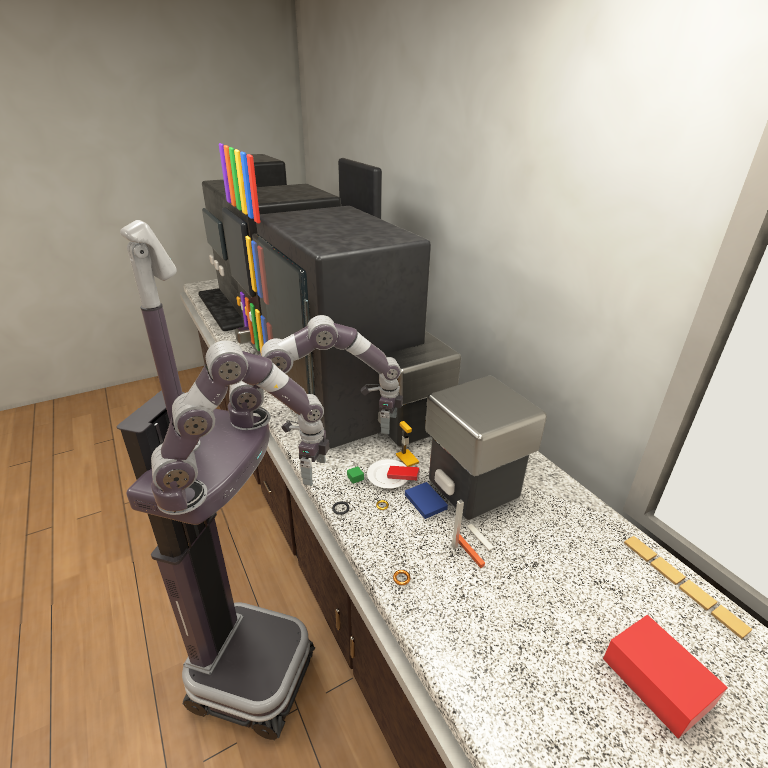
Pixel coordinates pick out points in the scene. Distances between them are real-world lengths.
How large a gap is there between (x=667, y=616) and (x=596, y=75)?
1.811 metres

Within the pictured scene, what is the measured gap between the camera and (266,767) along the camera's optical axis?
1908 millimetres

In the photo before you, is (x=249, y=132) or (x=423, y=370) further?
(x=249, y=132)

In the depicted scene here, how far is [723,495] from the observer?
63.00 inches

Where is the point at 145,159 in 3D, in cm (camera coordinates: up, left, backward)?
(165.8, 176.1, -362.8)

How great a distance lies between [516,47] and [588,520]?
1900 mm

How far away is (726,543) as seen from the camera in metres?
1.631

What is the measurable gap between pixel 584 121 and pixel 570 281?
59.9 centimetres

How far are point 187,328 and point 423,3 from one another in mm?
3068

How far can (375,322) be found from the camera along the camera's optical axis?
1.876 m

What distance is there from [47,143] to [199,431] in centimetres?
328.2

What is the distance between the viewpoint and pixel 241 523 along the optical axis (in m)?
2.961

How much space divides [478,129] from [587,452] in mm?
1589

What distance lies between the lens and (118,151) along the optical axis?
138.78 inches

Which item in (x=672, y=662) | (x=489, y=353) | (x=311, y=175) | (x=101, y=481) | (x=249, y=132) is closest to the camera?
(x=672, y=662)

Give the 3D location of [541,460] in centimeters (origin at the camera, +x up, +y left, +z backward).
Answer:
(-31.7, -65.4, -203.9)

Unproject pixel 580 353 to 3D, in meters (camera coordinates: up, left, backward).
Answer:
(0.132, -0.848, -2.120)

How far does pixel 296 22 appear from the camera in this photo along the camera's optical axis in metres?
3.697

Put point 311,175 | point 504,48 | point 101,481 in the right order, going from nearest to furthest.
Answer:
point 504,48 → point 101,481 → point 311,175

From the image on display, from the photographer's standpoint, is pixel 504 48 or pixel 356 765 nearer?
pixel 356 765

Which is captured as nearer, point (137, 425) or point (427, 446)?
point (137, 425)

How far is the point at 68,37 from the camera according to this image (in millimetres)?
3125

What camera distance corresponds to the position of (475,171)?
241.0 cm
